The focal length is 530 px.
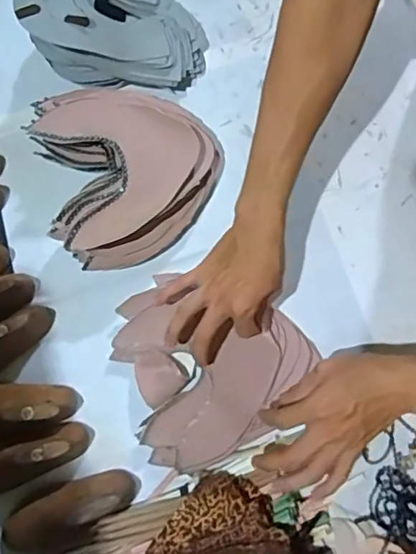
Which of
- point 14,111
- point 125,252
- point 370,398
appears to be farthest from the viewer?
point 14,111

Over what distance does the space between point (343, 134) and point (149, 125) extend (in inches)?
9.36

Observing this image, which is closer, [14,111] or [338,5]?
[338,5]

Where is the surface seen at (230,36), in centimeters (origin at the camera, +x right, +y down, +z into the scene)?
(3.0, -31.6, 65.8)

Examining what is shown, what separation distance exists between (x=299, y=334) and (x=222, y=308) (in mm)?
129

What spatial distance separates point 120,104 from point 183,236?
16.6 cm

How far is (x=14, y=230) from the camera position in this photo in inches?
25.39

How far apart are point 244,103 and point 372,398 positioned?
37.9cm

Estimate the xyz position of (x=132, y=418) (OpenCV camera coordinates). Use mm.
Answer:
(-80, 151, 603)

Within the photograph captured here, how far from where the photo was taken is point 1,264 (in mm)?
619

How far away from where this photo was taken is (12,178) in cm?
65.6

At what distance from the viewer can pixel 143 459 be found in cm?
60.7

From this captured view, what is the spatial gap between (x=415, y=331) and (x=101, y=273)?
0.364 m

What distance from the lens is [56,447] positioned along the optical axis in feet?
1.863

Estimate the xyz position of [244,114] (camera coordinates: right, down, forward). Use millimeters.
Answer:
(46, -204, 640)

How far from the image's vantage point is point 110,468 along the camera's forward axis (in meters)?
0.609

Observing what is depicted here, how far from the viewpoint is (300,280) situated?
610mm

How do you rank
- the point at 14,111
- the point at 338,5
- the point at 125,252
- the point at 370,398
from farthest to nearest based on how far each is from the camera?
the point at 14,111, the point at 125,252, the point at 370,398, the point at 338,5

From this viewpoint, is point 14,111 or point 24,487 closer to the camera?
point 24,487

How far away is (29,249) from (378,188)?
424 millimetres

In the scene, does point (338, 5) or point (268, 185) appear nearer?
point (338, 5)

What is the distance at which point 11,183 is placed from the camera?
0.655 metres

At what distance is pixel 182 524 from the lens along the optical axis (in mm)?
542
